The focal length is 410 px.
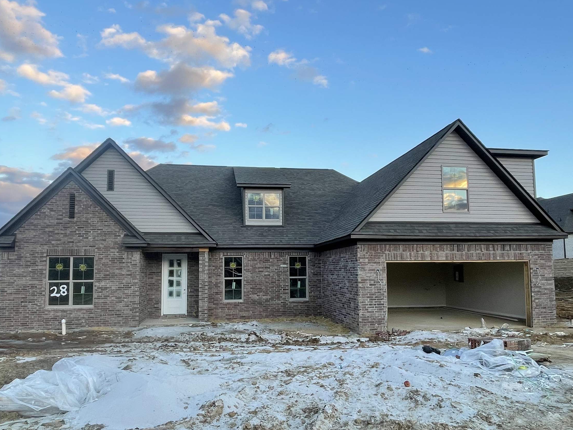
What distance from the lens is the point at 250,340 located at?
39.5 feet

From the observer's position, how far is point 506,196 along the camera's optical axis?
15284mm

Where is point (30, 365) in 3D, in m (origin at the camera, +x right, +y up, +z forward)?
(-5.56, -3.27, 8.77)

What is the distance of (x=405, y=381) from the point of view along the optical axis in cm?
680

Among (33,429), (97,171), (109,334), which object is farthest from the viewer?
(97,171)

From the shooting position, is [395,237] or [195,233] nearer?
[395,237]

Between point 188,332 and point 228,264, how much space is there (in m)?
4.27

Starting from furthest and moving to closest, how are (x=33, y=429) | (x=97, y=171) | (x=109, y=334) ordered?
(x=97, y=171) > (x=109, y=334) > (x=33, y=429)

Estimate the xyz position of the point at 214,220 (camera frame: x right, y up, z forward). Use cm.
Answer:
(-318, -29, 1821)

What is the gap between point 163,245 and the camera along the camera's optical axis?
1570cm

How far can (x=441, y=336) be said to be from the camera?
12140 millimetres

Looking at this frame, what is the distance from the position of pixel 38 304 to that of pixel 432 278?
60.9ft

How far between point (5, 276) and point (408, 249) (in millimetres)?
13949

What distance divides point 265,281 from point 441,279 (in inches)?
425

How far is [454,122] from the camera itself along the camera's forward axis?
48.7 feet

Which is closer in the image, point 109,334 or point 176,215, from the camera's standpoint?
point 109,334

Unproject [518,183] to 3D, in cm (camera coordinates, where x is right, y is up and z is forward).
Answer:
(847, 112, 1518)

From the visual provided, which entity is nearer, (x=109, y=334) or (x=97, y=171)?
(x=109, y=334)

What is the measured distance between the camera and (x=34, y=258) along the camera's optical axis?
1457 cm

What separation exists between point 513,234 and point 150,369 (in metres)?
12.7

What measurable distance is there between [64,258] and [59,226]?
3.84 ft

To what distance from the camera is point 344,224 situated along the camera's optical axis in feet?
51.5

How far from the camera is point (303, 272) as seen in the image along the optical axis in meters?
17.7
